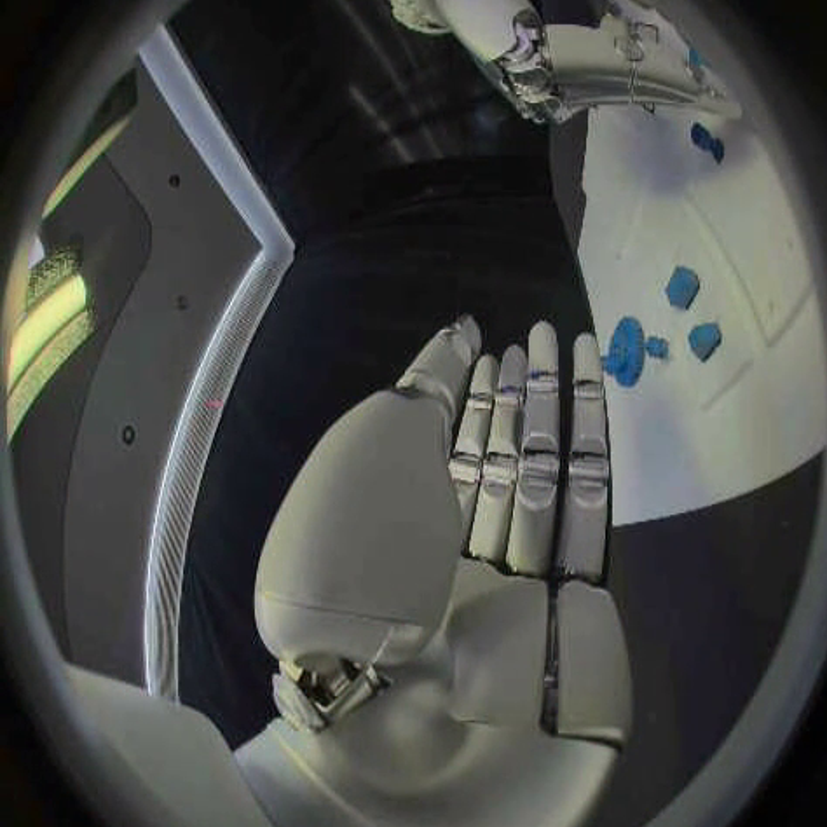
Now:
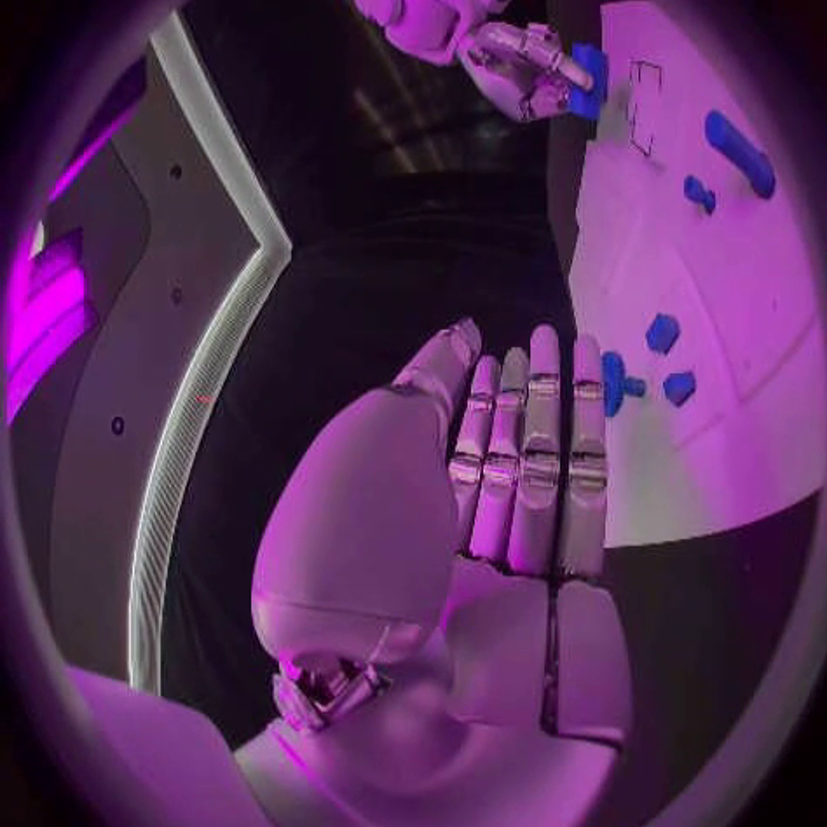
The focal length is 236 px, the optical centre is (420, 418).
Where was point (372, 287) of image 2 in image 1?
[377, 278]
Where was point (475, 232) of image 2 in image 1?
[478, 217]
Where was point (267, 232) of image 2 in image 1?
[269, 233]
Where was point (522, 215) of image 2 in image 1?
[525, 197]
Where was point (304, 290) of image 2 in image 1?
[308, 287]
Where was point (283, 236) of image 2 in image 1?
[285, 236]
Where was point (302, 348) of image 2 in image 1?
[309, 344]
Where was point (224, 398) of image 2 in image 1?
[233, 401]
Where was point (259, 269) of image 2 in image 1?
[262, 271]
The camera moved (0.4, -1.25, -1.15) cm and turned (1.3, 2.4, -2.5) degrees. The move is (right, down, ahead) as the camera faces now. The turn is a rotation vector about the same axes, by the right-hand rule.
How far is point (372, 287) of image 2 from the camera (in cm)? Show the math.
Match in image 1: (377, 278)
Lens distortion: too large to triangulate
Estimated depth ≈ 100.5 cm
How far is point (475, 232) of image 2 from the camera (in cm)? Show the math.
Match in image 1: (478, 217)
Lens distortion: too large to triangulate
Estimated depth ≈ 94.6 cm
